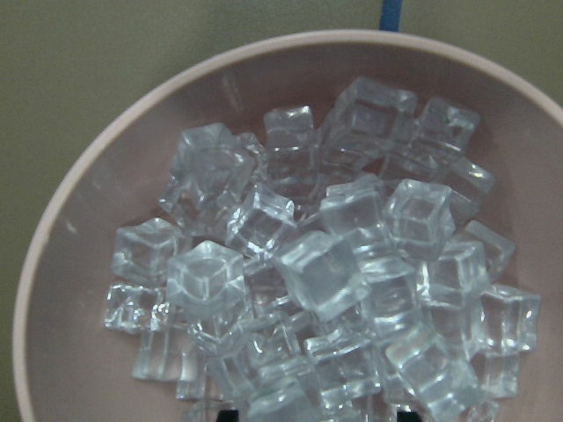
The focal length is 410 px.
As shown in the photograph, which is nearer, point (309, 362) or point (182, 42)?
point (309, 362)

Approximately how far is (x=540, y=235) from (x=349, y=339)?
0.085m

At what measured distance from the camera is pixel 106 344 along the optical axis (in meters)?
0.163

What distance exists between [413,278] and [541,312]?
0.197 feet

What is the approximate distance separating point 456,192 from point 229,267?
94mm

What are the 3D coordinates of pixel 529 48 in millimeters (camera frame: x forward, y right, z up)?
(211, 128, 84)

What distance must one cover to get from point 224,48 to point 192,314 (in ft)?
0.431

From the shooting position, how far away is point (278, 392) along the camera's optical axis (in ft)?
0.452

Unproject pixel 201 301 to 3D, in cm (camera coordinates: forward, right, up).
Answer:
(15.9, -3.2, -3.6)

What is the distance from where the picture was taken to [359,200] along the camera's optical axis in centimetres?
15.1

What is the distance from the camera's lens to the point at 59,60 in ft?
0.671

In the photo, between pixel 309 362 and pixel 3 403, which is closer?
pixel 309 362

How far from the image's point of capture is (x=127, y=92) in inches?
8.18

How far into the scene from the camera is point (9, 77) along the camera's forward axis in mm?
205

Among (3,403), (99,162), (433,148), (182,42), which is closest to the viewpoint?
(99,162)

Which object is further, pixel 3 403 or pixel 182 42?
pixel 3 403

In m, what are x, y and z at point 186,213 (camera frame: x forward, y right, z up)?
(0.163, -0.039, -0.001)

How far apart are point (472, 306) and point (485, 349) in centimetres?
2.2

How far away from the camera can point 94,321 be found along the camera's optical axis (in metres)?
0.157

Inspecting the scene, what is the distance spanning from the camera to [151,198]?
0.536ft

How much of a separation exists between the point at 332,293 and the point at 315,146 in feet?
0.201

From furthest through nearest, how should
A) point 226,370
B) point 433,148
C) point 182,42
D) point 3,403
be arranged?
point 3,403 → point 182,42 → point 226,370 → point 433,148

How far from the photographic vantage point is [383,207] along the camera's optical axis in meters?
0.156
